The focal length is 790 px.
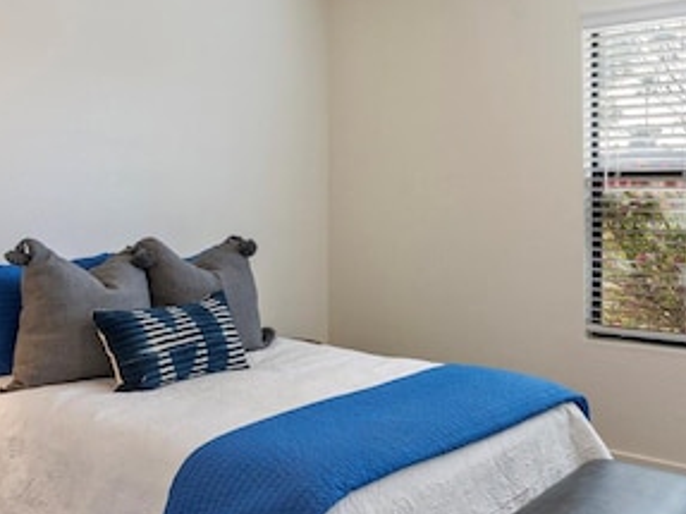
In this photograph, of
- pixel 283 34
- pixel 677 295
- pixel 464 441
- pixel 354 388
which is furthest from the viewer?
pixel 283 34

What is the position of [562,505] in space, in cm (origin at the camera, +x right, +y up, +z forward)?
(60, -67, 217)

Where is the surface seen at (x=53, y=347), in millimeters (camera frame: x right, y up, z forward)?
(-1005, -311, 2880)

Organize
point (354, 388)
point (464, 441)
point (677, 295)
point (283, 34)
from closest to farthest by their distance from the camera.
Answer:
point (464, 441), point (354, 388), point (677, 295), point (283, 34)

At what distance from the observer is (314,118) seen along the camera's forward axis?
477cm

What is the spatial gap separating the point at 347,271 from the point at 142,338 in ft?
6.95

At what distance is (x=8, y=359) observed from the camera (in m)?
3.04

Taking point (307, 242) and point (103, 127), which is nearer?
point (103, 127)

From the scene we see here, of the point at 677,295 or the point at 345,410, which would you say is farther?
the point at 677,295

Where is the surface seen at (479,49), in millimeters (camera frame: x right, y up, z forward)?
(726, 1106, 4112)

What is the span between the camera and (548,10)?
3.85 meters

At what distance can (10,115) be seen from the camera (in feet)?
11.2

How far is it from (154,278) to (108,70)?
109 centimetres

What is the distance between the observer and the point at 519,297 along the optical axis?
13.4 feet

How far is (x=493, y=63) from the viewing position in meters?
4.06

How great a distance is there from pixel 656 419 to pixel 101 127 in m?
2.91

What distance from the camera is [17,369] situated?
287 centimetres

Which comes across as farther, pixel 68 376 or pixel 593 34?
pixel 593 34

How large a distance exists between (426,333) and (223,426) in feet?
7.58

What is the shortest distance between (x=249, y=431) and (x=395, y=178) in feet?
8.32

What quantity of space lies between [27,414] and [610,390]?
2.57 meters

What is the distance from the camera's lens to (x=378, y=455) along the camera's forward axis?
2060 mm

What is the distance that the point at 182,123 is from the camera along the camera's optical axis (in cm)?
406
